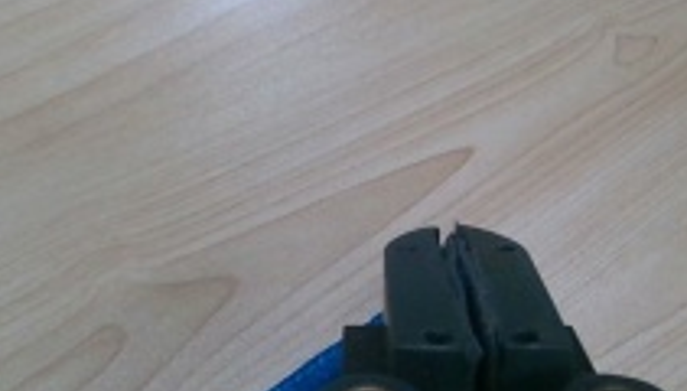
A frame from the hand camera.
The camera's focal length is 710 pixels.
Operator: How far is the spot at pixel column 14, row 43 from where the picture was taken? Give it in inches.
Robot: It's 7.3 in away.
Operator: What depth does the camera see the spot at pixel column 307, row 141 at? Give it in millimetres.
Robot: 181 mm, roughly.
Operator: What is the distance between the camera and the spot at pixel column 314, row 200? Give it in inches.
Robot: 6.7 in.
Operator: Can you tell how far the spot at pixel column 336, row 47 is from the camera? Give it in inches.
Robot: Depth: 7.9 in.
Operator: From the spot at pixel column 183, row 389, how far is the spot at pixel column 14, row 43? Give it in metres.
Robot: I get 0.103 m.
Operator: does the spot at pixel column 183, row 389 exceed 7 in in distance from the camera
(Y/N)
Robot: N
